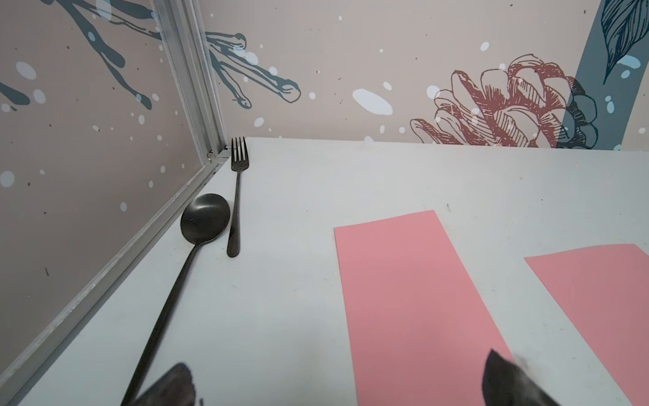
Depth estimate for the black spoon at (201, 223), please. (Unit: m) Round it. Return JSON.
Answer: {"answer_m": 0.31}
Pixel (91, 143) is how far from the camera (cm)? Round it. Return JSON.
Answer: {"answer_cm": 34}
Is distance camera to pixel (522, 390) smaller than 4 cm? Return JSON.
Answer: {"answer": false}
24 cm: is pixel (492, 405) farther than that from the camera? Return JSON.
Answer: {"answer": false}
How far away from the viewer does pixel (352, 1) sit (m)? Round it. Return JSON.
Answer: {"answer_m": 0.40}
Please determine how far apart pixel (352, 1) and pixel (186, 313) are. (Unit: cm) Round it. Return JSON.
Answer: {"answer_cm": 40}
